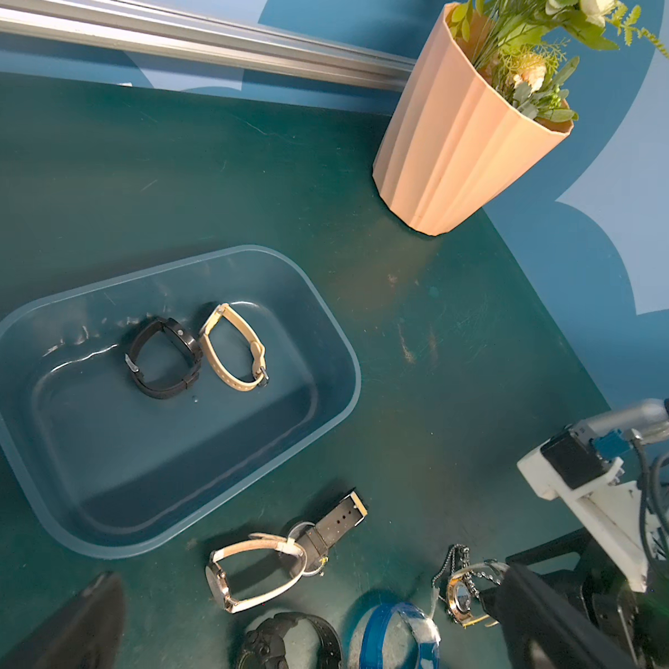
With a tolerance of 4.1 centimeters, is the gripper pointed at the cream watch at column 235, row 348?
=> no
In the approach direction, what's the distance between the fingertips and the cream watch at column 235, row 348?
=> approx. 24.4 centimeters
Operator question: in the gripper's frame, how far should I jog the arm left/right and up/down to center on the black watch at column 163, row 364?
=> left 12.2 centimeters, down 5.8 centimeters
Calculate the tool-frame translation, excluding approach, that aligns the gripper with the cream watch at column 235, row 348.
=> left 7.0 centimeters, down 6.3 centimeters
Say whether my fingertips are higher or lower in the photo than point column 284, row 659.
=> higher
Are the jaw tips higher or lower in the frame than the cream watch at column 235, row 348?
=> lower
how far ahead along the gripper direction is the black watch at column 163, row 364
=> approx. 20.7 centimeters
